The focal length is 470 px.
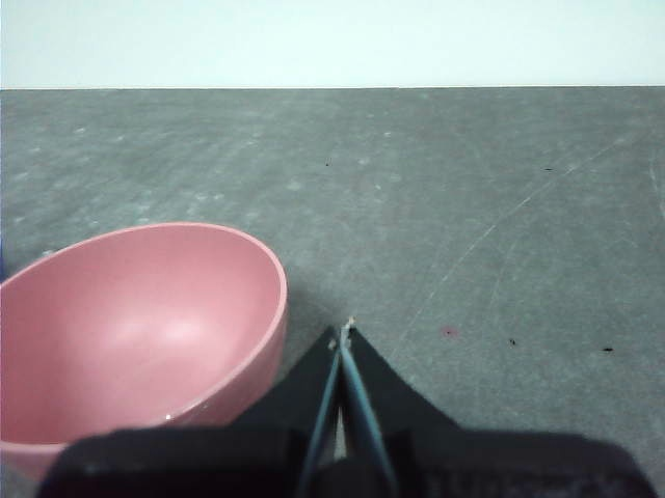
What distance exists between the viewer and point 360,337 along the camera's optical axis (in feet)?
0.390

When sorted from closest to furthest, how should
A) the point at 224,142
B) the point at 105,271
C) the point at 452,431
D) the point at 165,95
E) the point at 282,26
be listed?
the point at 452,431 → the point at 105,271 → the point at 224,142 → the point at 282,26 → the point at 165,95

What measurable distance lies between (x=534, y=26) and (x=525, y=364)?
0.572 m

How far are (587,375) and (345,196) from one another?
0.849 ft

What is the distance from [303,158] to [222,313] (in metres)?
0.288

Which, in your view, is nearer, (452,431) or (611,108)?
(452,431)

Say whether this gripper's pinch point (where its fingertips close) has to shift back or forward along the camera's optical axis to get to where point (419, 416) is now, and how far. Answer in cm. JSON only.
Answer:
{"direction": "back", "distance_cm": 5.1}

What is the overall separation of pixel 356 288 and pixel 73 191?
0.340 meters

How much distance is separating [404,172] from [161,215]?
0.793 ft

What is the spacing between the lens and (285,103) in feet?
2.308

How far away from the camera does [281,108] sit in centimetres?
68.5

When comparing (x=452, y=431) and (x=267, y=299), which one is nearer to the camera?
(x=452, y=431)

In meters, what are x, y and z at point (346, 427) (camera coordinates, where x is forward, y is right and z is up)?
(0.109, 0.001, -0.042)

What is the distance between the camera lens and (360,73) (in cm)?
73.8

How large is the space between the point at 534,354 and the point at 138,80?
786 millimetres

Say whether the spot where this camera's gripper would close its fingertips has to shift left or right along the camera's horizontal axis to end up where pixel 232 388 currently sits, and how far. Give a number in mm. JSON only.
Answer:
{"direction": "left", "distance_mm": 41}

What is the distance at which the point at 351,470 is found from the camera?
0.082 m

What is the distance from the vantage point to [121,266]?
0.910 feet

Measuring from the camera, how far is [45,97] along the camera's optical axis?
31.81 inches

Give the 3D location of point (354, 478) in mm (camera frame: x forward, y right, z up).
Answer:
(80, 2, -39)

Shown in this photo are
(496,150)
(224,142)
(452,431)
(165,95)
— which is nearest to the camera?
(452,431)

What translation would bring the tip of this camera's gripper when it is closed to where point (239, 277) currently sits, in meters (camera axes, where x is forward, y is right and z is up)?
(0.136, -0.058, 0.009)

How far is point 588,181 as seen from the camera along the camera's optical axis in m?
0.441

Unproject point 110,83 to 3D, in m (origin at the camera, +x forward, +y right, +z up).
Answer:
(0.819, -0.400, 0.286)

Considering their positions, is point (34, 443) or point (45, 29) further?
point (45, 29)

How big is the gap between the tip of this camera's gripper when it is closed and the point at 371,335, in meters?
0.164

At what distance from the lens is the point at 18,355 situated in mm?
234
